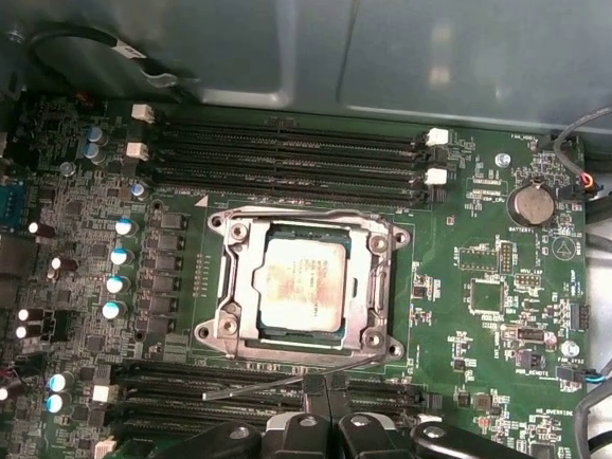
(1) So which is further, the cpu cover at (366, 292) or the surface at (581, 62)?
Solution: cpu cover at (366, 292)
(2) Please report the distance between the lens and the green motherboard at (491, 292). Report lengths in millimeters. Roughly is fine. Digits only.
Solution: 212
(3) The thin silver locking lever at (286, 381) — depth in millimeters? Roughly is fine. Digits only.
Solution: 200
(4) What's the z-distance of the surface at (45, 249) from the camera in millimeters? Roughly is fine. Digits only.
Solution: 210
(5) camera to the surface at (585, 51) distance pls
Report lengths in millimeters. Roughly is fine. Digits only.
Solution: 159
(6) Tell me how far into the scene the surface at (561, 57) sits, measured from the camera. Report lengths in millimeters. Roughly is fine. Digits only.
Solution: 163
